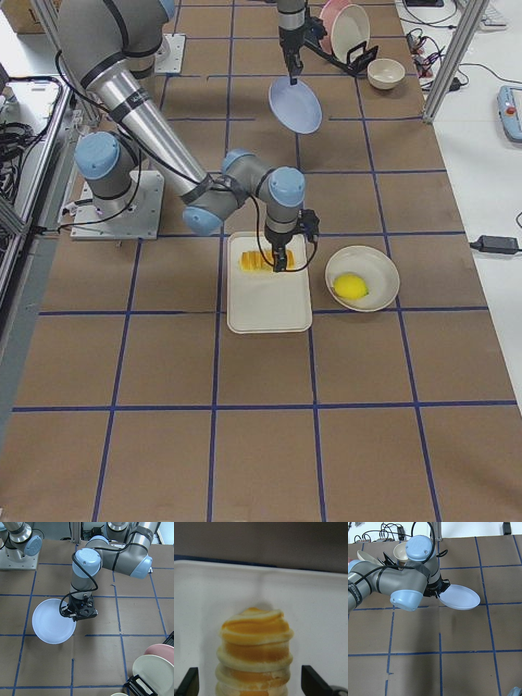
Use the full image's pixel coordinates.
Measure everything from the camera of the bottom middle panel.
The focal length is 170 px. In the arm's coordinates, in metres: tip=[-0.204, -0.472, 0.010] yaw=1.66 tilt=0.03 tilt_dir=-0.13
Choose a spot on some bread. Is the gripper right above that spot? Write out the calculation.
Bread: pixel (254, 645)
Where the gripper would land: (248, 669)
Offset right in the image ≈ 0.003 m
Offset up in the image ≈ 0.033 m
Image right, in the arm's axes = (cos(yaw), sin(yaw)) = (cos(1.66), sin(1.66)) = (-0.089, 0.996)
Image up, in the arm's axes = (-sin(yaw), cos(yaw)) = (-0.996, -0.089)
Move = offset right × image right + offset up × image up = 0.003 × (-0.089, 0.996) + 0.033 × (-0.996, -0.089) = (-0.033, 0.000) m
Goal = tip + move = (-0.204, -0.472) + (-0.033, 0.000) = (-0.237, -0.472) m
Length of the move = √((-0.033)² + 0.000²) = 0.033 m
Lined up (within 0.02 m)? 0.033 ≥ 0.02, so no
